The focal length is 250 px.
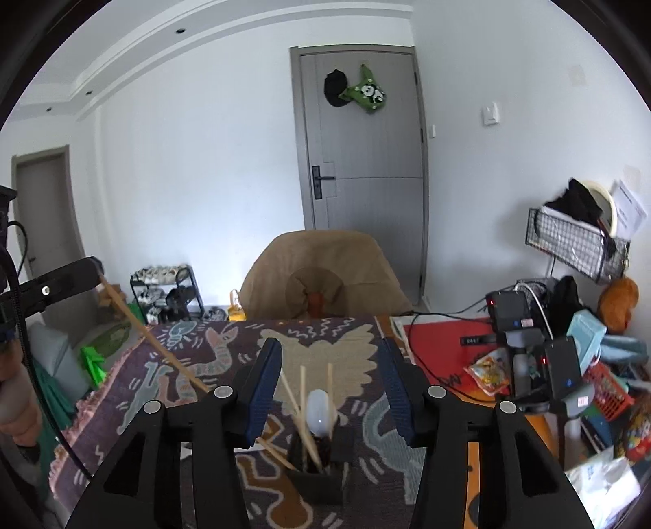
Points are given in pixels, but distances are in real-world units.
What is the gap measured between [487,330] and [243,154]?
1.71 m

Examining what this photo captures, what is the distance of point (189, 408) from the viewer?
0.07 m

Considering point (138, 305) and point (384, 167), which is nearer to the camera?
point (384, 167)

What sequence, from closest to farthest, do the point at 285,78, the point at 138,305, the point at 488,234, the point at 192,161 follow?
the point at 488,234 → the point at 285,78 → the point at 192,161 → the point at 138,305

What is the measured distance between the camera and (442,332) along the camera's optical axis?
1.725 ft

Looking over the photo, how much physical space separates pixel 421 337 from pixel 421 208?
4.485 ft

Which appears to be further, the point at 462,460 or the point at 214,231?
the point at 214,231

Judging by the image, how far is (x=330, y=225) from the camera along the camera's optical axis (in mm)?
1723

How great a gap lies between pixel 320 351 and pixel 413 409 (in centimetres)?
44.9

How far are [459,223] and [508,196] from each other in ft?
1.52

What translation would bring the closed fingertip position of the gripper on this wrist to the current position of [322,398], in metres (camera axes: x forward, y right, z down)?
(0.102, -0.008, 0.082)

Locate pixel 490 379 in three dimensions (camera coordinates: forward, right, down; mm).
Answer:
(365, 293, 181)

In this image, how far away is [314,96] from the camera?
4.353ft

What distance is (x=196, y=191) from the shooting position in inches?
63.68

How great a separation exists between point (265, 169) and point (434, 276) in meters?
1.38

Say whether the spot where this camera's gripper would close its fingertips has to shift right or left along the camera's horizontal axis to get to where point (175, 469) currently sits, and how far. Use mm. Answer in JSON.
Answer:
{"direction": "left", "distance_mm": 47}

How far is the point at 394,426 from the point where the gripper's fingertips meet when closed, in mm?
283

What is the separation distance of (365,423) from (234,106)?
189.6 cm

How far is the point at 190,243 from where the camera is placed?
1.80 metres

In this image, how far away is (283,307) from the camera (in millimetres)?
814

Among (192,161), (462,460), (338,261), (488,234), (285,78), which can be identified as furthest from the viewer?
(192,161)

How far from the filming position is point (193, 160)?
151.1 centimetres

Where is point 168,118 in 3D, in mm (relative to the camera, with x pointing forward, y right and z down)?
(1342, -1256, -1257)

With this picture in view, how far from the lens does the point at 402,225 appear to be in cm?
170.6

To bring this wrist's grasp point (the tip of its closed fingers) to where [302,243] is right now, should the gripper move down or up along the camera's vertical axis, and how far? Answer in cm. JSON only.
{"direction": "up", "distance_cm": 15.6}

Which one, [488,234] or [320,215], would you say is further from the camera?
[320,215]

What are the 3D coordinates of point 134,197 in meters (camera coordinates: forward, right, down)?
(1.606, -1.701, -0.720)
